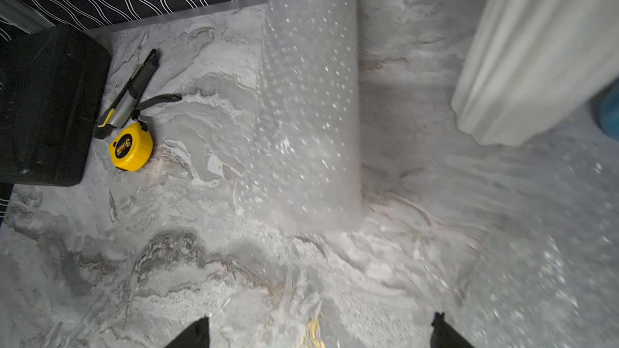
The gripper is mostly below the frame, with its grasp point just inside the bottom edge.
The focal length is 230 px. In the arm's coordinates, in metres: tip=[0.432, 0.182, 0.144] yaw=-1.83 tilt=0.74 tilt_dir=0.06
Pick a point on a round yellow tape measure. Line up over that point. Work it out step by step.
Round yellow tape measure: pixel (130, 149)
Going straight down, the gripper lands at: (363, 297)
Offset right in the image ≈ -0.303 m
Offset up in the image ≈ 0.163 m
Image right, in the arm's axes = (cos(yaw), sin(yaw)) = (cos(-1.83), sin(-1.83)) = (-0.256, -0.967)
Image up, in the arm's axes = (-sin(yaw), cos(yaw)) = (0.967, -0.256)
Move = offset right × image right + offset up × image up = -0.303 × (-0.256, -0.967) + 0.163 × (0.967, -0.256) = (0.235, 0.251) m
New position = tip + move = (0.432, 0.182) + (0.235, 0.251) = (0.667, 0.433) m
Length of the move = √(0.235² + 0.251²) = 0.344 m
Lined up already (within 0.02 m)? 0.344 ≥ 0.02, so no
